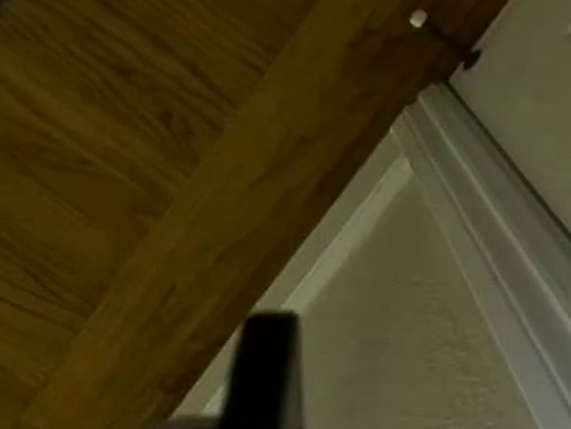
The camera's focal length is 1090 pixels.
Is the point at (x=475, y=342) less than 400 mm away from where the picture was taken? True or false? false
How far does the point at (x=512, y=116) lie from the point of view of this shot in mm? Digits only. 913
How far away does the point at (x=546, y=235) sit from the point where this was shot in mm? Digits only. 708
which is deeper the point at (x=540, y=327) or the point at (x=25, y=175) point at (x=25, y=175)
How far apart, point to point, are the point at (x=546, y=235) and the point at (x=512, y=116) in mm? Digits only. 228
